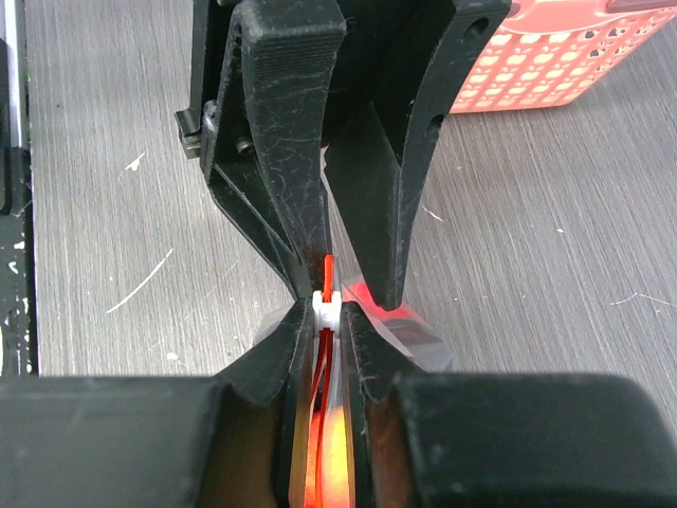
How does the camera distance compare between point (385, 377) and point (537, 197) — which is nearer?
point (385, 377)

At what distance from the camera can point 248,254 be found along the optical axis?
386 mm

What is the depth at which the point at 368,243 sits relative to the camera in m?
0.170

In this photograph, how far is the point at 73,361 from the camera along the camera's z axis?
36.1 cm

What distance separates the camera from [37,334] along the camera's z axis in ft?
1.201

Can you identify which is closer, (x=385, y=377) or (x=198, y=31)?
(x=385, y=377)

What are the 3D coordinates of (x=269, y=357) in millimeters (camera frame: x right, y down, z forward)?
(-14, 22, 91)

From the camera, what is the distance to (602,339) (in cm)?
37.2

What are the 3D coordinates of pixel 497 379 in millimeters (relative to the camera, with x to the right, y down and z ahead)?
(14, 10, 34)

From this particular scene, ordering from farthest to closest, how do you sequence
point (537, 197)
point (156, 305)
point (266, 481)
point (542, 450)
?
point (537, 197)
point (156, 305)
point (266, 481)
point (542, 450)

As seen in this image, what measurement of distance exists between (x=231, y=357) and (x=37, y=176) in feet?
0.860

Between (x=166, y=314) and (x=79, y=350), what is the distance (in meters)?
0.081

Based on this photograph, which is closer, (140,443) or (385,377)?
(140,443)

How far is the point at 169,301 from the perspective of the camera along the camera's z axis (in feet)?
1.229

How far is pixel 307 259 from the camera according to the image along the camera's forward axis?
14.3 centimetres

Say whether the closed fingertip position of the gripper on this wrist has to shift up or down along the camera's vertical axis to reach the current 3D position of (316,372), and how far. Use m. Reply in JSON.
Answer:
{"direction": "down", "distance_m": 0.018}

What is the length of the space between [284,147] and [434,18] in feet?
0.169

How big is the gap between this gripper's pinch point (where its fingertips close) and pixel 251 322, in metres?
0.236

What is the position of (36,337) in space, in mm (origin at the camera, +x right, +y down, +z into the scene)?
(-264, 70, 366)

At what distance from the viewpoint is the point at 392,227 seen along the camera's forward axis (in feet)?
0.499

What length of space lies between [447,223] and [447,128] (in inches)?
3.97

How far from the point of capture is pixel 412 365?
0.087 metres

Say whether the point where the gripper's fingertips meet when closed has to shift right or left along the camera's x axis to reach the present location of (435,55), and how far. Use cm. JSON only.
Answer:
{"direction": "right", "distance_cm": 3.0}

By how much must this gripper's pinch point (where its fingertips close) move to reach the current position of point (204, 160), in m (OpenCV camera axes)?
(-0.047, -0.056, 0.011)

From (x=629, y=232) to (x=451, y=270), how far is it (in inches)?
7.10

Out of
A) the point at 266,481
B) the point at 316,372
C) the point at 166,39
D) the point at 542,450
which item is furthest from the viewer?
the point at 166,39

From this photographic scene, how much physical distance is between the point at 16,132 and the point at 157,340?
10.08 inches
